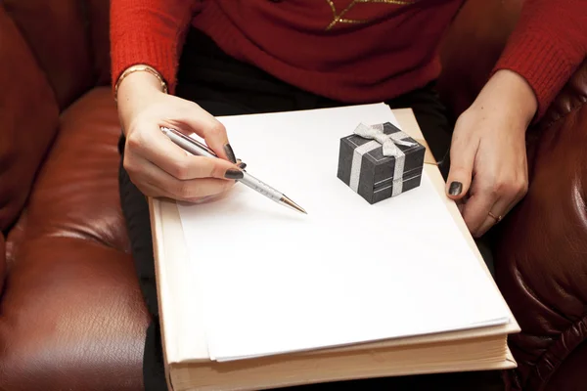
The length of the silver pen is what?
(A) 22.7cm
(B) 12.8cm
B
Before I go further, how long is the ribbon bow?
(A) 2.3cm
(B) 4.6cm
(C) 9.0cm
(D) 17.6cm
B
Not the length, the width: how wide is the black gift box near x=379, y=165?
(A) 1.6cm
(B) 5.9cm
(C) 3.1cm
B
